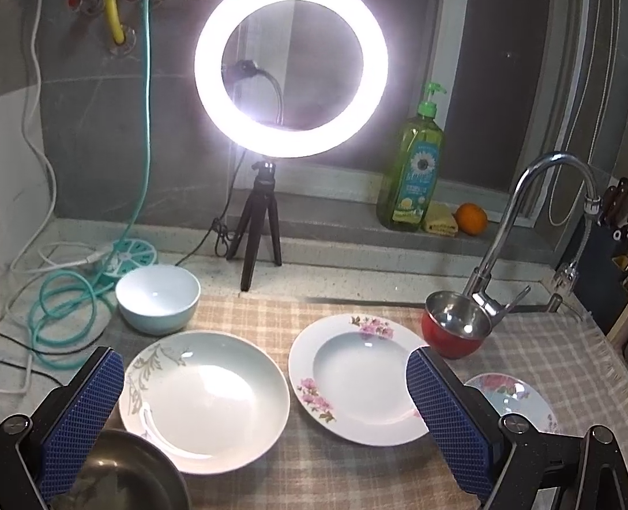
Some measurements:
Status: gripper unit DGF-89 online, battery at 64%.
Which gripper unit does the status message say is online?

Unit DGF-89

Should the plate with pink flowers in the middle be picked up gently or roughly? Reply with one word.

Gently

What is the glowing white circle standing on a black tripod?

It is a ring light.

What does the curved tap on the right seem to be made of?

Shiny metal

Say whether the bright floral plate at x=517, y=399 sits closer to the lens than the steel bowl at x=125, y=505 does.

no

